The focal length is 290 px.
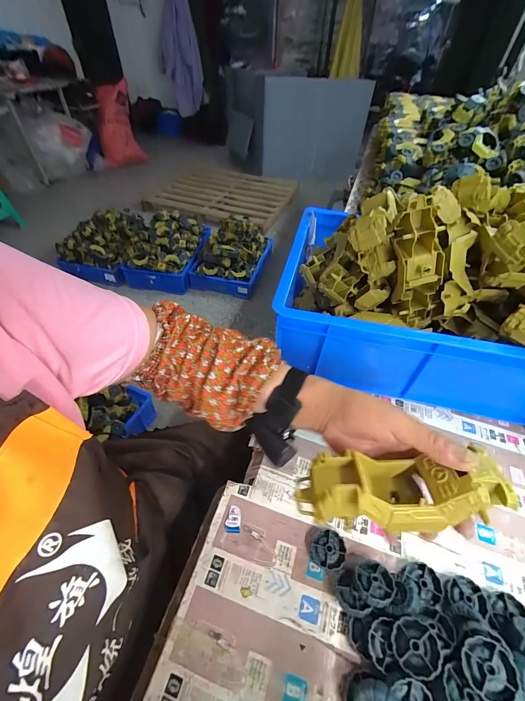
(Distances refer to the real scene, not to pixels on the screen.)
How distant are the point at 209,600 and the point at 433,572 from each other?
0.245 m

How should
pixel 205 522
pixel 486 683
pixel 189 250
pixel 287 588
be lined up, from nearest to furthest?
pixel 486 683
pixel 287 588
pixel 205 522
pixel 189 250

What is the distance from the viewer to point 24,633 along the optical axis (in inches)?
8.33

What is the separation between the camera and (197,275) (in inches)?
72.35

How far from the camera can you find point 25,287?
227mm

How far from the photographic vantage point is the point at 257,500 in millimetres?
374

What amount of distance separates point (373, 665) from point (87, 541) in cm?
28.1

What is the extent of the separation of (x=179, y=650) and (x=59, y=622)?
0.389 ft

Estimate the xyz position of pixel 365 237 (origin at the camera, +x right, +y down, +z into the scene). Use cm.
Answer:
(14.9, -16.3, 42.6)

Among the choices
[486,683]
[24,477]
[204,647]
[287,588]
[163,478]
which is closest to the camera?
[24,477]

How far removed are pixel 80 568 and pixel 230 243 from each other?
1.901m

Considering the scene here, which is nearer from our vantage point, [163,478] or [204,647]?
[204,647]

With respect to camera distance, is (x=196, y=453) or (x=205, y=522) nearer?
(x=205, y=522)

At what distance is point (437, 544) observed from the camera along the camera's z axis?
0.349 meters

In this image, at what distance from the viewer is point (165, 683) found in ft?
0.882

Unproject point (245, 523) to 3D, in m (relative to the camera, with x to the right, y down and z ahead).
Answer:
(-0.021, 0.209, 0.357)

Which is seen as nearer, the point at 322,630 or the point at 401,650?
the point at 401,650

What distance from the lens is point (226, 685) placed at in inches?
10.63

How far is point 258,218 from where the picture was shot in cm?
265.1

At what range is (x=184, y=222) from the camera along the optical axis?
2108 mm

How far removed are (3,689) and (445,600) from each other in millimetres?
380

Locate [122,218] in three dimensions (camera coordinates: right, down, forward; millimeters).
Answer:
(-1010, -946, 2117)

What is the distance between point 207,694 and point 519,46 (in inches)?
117.79
